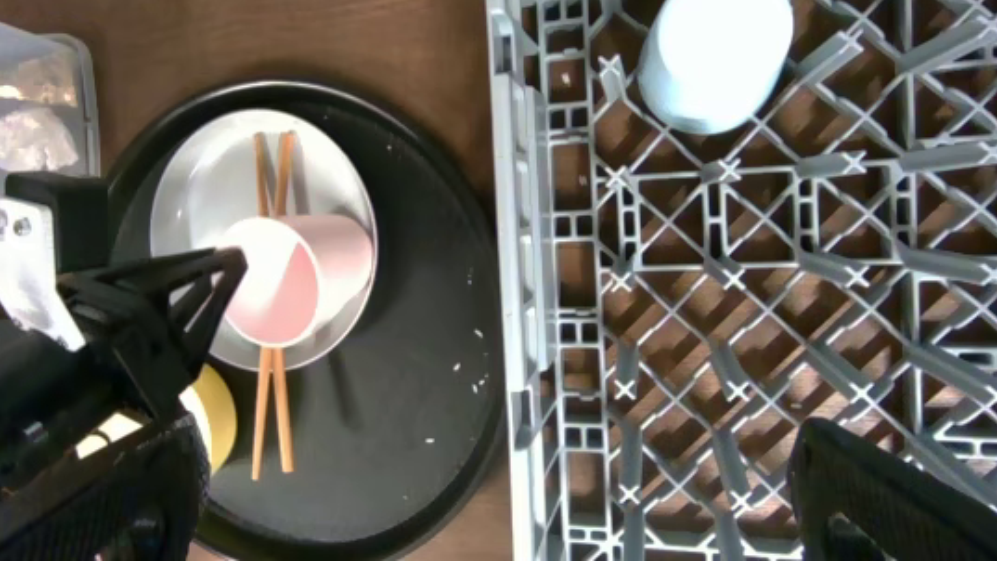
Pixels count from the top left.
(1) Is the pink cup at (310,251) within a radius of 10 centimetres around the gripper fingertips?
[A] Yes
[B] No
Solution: B
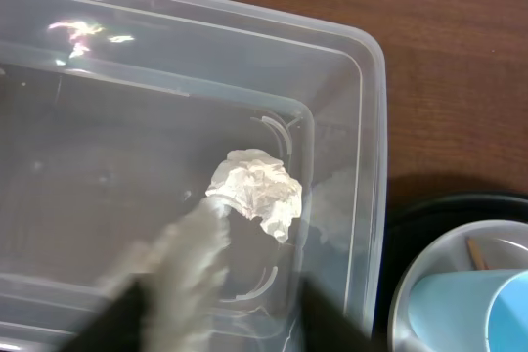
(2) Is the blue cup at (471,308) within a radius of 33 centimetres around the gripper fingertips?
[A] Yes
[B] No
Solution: A
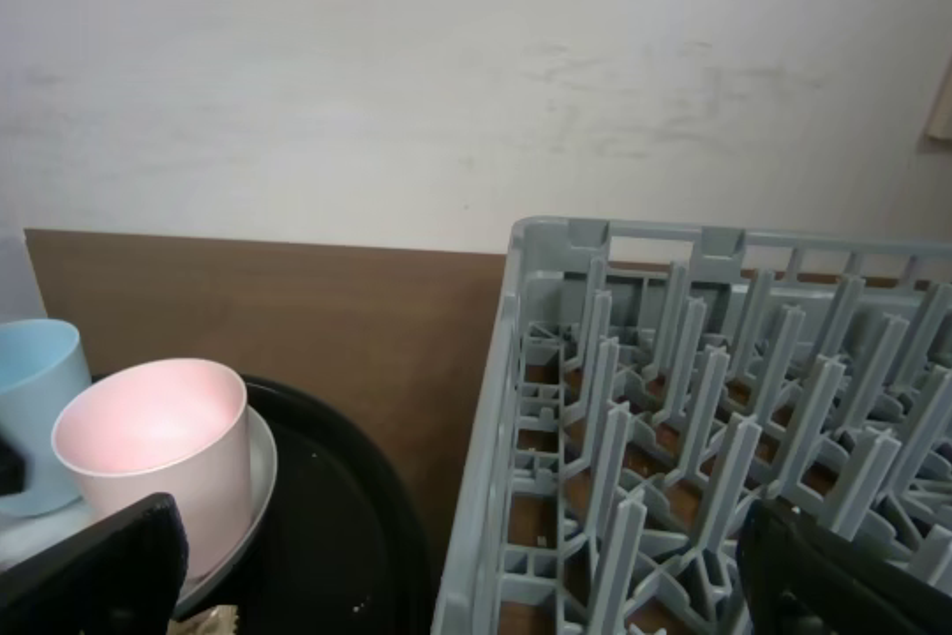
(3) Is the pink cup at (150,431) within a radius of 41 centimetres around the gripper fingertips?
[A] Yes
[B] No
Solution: A
